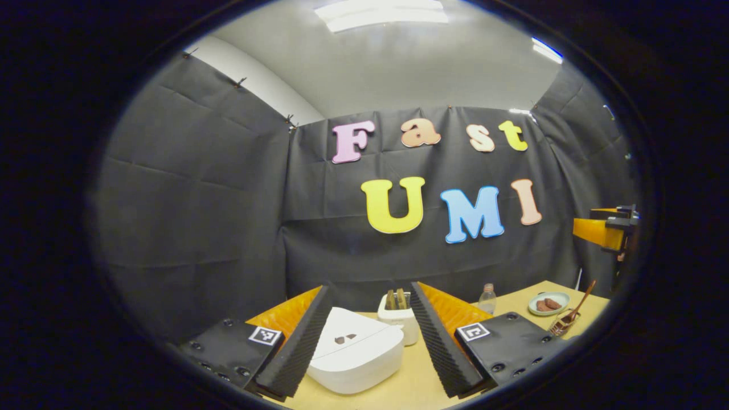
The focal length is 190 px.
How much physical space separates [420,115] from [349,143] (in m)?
0.55

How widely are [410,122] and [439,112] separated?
0.24 m

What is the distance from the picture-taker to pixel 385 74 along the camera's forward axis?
1953 millimetres

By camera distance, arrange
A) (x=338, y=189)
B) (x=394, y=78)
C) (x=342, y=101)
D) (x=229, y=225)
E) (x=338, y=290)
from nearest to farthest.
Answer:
(x=229, y=225)
(x=338, y=290)
(x=338, y=189)
(x=394, y=78)
(x=342, y=101)

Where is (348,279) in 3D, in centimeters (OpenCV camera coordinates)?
(-10.0, 44.5, 91.6)

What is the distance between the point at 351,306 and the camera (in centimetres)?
87.3

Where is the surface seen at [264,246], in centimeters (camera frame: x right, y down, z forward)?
(-61.1, 26.8, 94.2)

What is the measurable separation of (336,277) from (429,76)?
289.9 centimetres

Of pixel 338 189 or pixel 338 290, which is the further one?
pixel 338 189

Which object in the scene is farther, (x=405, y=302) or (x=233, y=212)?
(x=233, y=212)

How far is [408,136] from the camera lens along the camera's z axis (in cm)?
103.9

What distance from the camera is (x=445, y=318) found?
8.6 centimetres

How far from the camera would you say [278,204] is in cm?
111.8

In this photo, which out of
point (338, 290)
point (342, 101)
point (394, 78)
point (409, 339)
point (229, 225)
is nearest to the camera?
point (409, 339)

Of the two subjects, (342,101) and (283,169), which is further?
(342,101)

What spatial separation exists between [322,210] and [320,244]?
0.22 m

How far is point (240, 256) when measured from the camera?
0.77 meters

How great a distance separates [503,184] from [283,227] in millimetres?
1396

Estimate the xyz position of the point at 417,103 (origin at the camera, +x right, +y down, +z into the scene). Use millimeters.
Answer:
(847, -1957, 2455)

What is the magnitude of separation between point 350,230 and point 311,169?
0.54m

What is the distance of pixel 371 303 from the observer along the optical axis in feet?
2.82

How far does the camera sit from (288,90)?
2.20 meters

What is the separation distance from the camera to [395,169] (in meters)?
1.02
